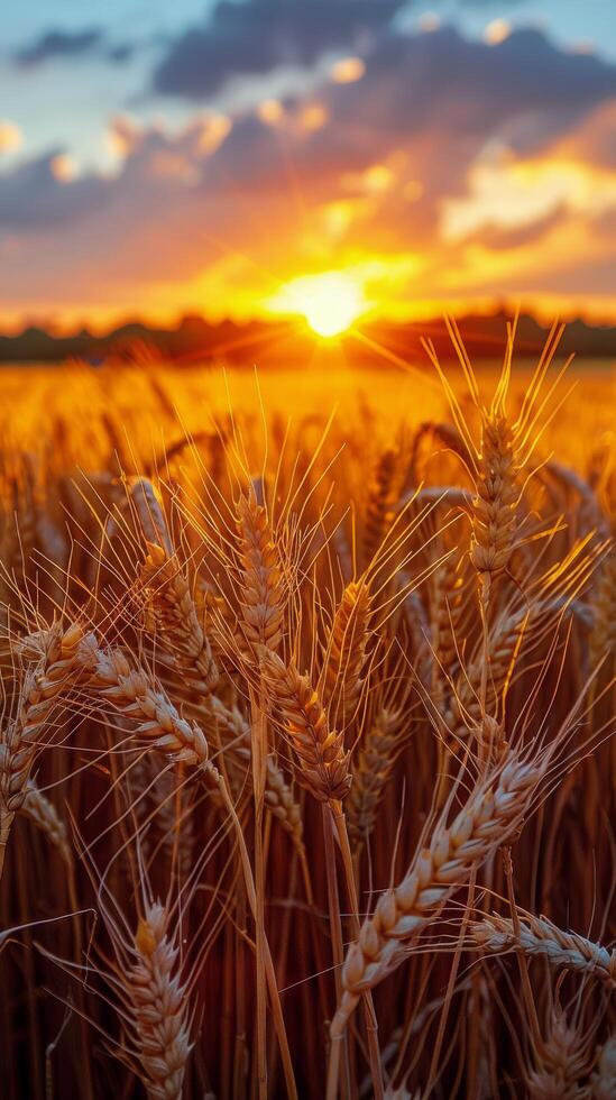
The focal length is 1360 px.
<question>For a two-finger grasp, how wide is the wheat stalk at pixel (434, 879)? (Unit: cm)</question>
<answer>1.6 cm</answer>
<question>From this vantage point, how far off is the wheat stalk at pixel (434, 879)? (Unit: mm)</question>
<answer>425 mm</answer>
